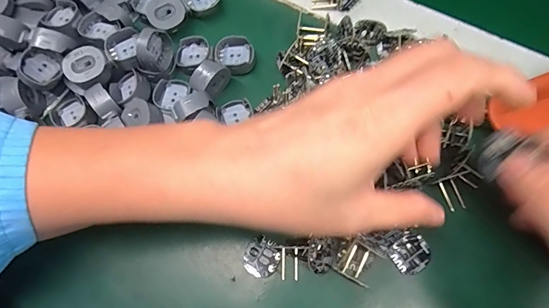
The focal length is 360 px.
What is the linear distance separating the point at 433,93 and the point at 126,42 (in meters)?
0.21

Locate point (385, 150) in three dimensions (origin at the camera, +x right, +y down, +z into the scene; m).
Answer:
(0.044, -0.001, 0.143)

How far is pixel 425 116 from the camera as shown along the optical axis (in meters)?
0.14

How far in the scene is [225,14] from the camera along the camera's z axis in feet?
0.95

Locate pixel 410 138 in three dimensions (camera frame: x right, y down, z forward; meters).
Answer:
(0.054, -0.006, 0.145)

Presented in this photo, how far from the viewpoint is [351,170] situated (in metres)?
0.15

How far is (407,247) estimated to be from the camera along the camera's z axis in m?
0.23

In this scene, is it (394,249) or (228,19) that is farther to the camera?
(228,19)

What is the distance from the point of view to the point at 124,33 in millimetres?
256

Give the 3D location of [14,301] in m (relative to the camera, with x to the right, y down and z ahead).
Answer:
(-0.161, 0.091, 0.225)

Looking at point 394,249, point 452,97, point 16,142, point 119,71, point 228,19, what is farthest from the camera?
point 228,19

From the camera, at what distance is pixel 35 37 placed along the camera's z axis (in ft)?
0.80

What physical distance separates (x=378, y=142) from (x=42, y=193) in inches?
5.96

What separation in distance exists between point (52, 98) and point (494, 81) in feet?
0.92

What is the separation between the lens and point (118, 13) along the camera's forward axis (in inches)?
10.53

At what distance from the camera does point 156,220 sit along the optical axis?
170 millimetres

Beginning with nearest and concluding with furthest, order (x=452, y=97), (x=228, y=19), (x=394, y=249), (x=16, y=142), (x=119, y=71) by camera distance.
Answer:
(x=452, y=97) → (x=16, y=142) → (x=394, y=249) → (x=119, y=71) → (x=228, y=19)

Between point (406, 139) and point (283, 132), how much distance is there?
0.164 ft

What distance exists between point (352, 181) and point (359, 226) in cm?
2.6

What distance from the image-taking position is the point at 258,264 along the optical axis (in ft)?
0.74

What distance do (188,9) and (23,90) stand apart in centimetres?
13.0

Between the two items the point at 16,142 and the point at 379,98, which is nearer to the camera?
the point at 379,98
